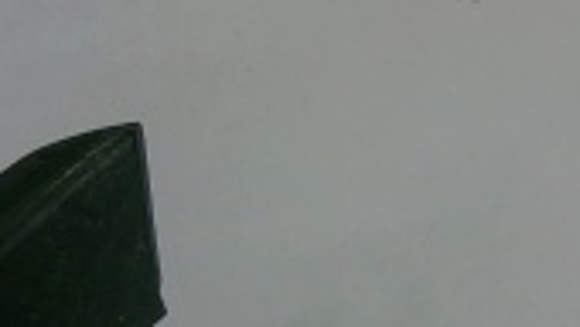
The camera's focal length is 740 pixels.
Input: So how far away from us is the point at (322, 182) in this picture in centimetres?
Output: 21.1
Input: the point at (482, 137) vs the point at (400, 52), which is further away
Output: point at (400, 52)
Input: nearer the camera? the point at (370, 103) or the point at (11, 8)
Output: point at (370, 103)
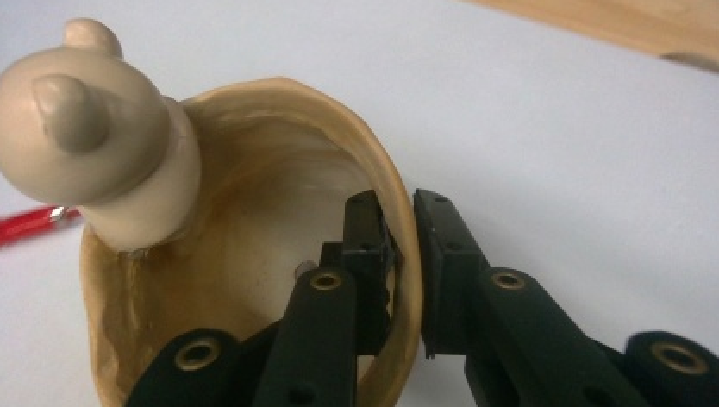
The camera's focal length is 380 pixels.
Input: So how far away from us is the point at (435, 245) in this picture in centimetres?
Output: 7.9
Input: the point at (485, 168) vs the point at (540, 378), which is further away
Output: point at (485, 168)
Input: nearer the camera? the point at (388, 18) or the point at (243, 212)
Output: point at (243, 212)
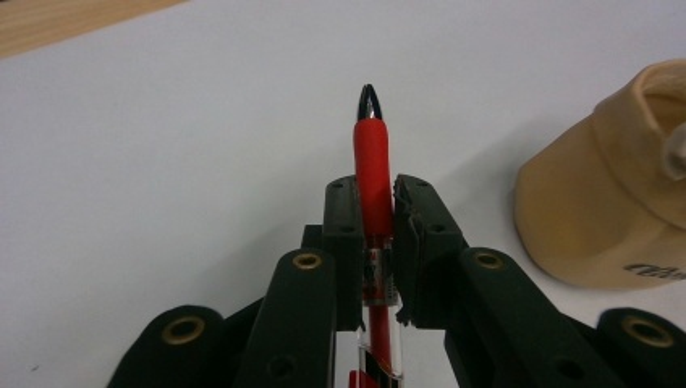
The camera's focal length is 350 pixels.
Input: So how far away from us is the point at (109, 47) in this picture in centimetres?
Output: 21.8
Input: the point at (588, 122) vs the point at (521, 159), which is further away
Output: point at (521, 159)
Input: nearer the camera? the point at (659, 210) or the point at (91, 354)
Output: point at (659, 210)
